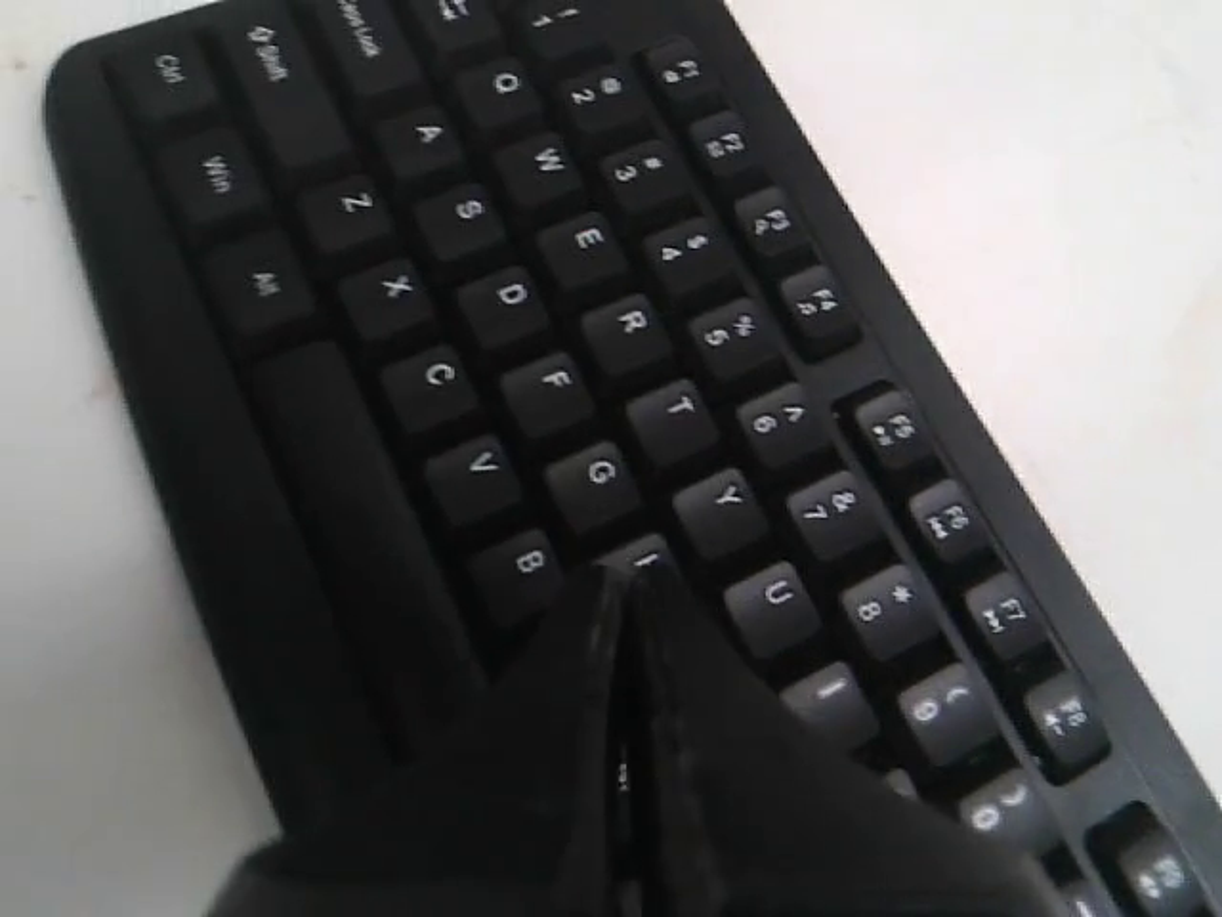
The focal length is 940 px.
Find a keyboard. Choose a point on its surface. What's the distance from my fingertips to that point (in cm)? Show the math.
Where the fingertips would meet: pixel (621, 683), depth: about 12.0 cm
Keyboard: pixel (493, 297), depth: about 18.0 cm
Ahead = object depth - fingertip depth = 18.0 - 12.0 = 6.0 cm
Right of the fingertips: about -2.4 cm
Down from the fingertips: about -5.7 cm
Total distance = sqrt(ahead^2 + right^2 + down^2) = sqrt(6.0^2 + (-2.4)^2 + (-5.7)^2) = 8.6 cm
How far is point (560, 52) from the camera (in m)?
0.199
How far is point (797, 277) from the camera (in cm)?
18.8
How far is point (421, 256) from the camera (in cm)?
18.2
